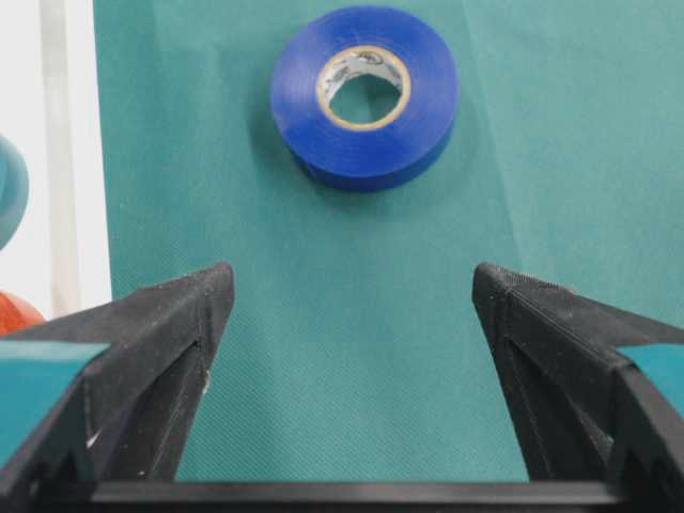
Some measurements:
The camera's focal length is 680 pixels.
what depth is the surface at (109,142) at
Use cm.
28.8
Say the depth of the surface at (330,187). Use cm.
27.2
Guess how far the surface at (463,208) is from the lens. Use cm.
26.4
